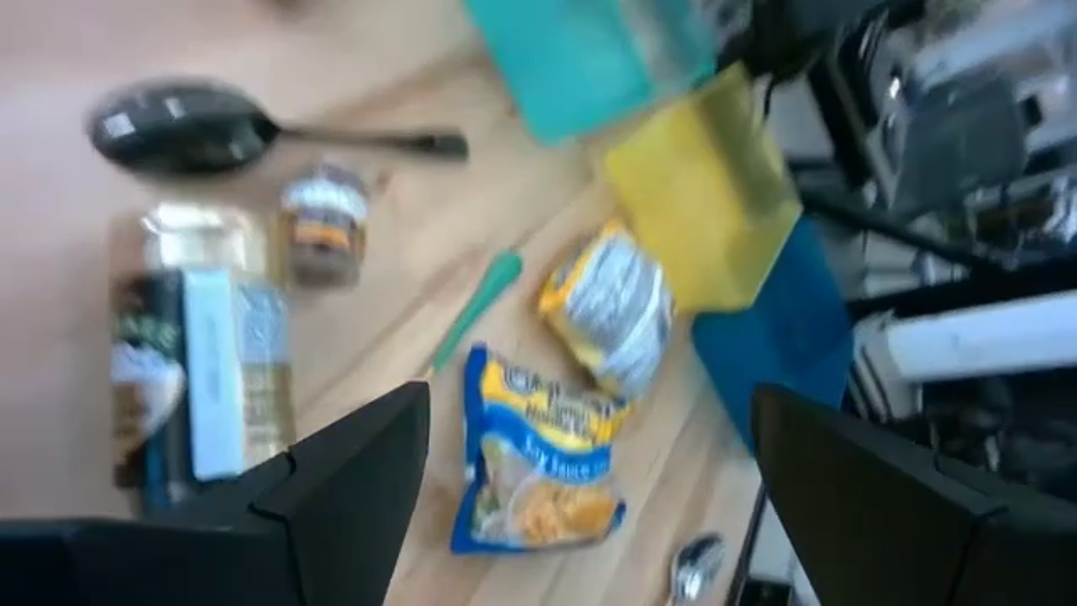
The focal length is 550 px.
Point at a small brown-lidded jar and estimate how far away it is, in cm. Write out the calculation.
Pixel: (323, 216)
Opposite edges: (323, 164), (323, 288)
Size in pixels = 288 - 164 = 124 px
True size: about 5.9 cm
Depth = focal length * true size / size in pixels = 550 * 5.9 / 124 = 26.2 cm
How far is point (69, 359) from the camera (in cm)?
20.4
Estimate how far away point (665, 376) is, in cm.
48.6
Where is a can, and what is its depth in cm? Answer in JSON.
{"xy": [187, 379], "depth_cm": 18.1}
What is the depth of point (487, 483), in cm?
28.6
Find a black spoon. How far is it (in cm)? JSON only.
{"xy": [187, 128], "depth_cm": 23.8}
